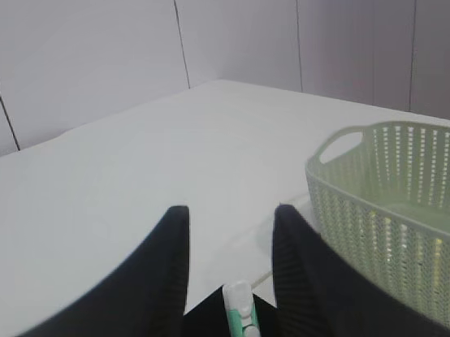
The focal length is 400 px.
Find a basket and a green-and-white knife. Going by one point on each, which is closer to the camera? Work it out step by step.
Basket: at (401, 207), depth ≈ 42.9 cm
Green-and-white knife: at (238, 308), depth ≈ 20.3 cm
Comparison: 20.3 < 42.9
Closer: green-and-white knife
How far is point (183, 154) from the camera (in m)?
0.640
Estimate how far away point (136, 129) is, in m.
0.777
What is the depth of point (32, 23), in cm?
73.7
